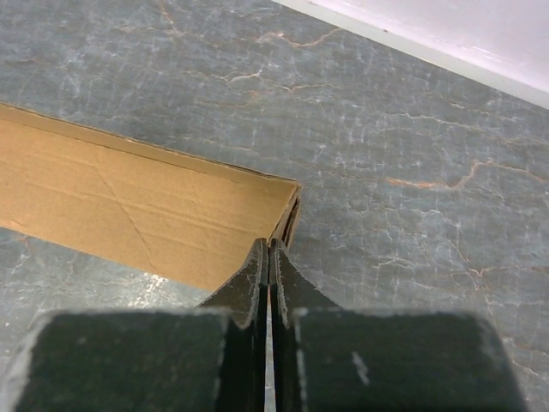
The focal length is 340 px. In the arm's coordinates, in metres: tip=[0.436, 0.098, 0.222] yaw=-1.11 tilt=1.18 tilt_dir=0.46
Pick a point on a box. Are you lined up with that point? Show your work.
Box: pixel (174, 215)
Where the gripper would land if lowered vertically: (271, 283)
Offset right in the image ≈ -0.050 m
Offset up in the image ≈ 0.023 m
Image right, in the arm's axes = (cos(yaw), sin(yaw)) = (cos(-1.11), sin(-1.11)) = (0.445, -0.896)
Image up, in the arm's axes = (-sin(yaw), cos(yaw)) = (0.896, 0.445)
Move = offset right × image right + offset up × image up = -0.050 × (0.445, -0.896) + 0.023 × (0.896, 0.445) = (-0.002, 0.055) m
Target = tip + move = (0.436, 0.098) + (-0.002, 0.055) = (0.434, 0.153) m
Distance to move = √((-0.002)² + 0.055²) = 0.055 m
Lined up (within 0.02 m)? 0.055 ≥ 0.02, so no
